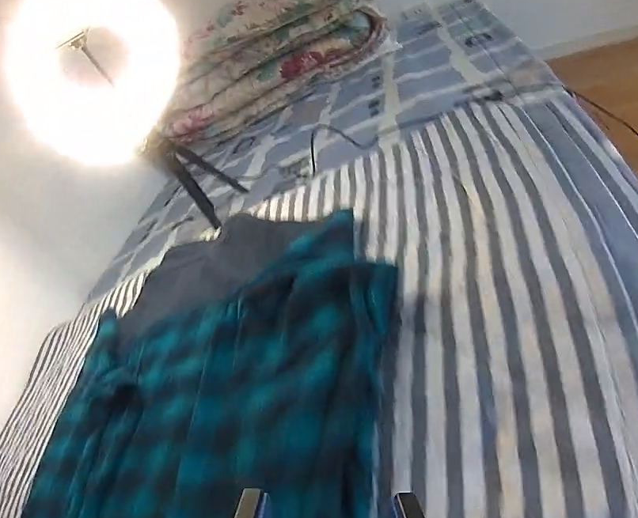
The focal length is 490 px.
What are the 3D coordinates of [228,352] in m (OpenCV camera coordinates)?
(-0.081, 0.082, 0.421)

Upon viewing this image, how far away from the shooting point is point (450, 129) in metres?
0.57

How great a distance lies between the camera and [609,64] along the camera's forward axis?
119.3cm

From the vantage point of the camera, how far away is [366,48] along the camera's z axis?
1108 mm

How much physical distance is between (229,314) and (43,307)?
0.70 metres

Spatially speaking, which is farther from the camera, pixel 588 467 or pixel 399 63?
pixel 399 63

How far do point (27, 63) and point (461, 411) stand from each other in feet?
2.62

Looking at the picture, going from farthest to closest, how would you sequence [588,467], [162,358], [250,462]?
[162,358] → [250,462] → [588,467]

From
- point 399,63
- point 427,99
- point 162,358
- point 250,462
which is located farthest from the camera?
point 399,63

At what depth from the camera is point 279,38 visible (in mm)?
1097

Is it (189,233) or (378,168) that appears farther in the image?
(189,233)

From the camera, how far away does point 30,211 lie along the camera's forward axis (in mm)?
975

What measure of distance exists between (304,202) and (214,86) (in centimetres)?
73.2

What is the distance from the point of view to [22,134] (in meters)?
1.01

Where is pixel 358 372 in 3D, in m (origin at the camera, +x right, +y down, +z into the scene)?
(0.026, 0.075, 0.315)

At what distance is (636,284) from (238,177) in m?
0.78

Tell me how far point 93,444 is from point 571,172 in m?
0.54

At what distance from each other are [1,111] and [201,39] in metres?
0.52

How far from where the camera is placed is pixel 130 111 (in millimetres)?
718

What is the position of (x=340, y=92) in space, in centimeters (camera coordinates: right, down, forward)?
(4.7, -37.2, 102.9)

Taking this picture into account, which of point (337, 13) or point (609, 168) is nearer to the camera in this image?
point (609, 168)

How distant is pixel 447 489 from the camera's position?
236 millimetres

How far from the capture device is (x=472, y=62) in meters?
0.76
